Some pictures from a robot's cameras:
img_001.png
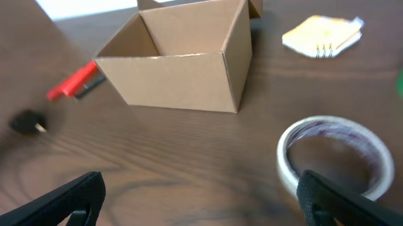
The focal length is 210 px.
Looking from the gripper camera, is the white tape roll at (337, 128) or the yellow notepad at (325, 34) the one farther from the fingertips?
The yellow notepad.
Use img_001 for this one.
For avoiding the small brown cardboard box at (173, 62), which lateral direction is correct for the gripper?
Right.
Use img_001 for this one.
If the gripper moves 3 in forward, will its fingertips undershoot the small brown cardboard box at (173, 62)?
Yes.
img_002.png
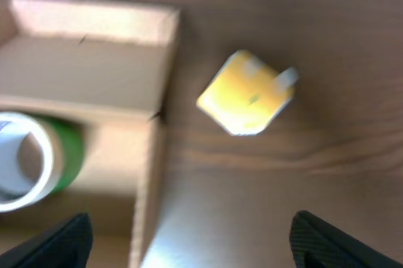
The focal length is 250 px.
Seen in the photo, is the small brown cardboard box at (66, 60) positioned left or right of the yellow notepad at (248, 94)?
Left.
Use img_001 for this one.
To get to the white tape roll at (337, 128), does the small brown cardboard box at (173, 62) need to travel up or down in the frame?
Down.
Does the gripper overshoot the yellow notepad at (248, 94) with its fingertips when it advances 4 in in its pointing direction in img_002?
No.
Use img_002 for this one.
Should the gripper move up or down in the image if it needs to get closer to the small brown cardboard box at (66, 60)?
Up.
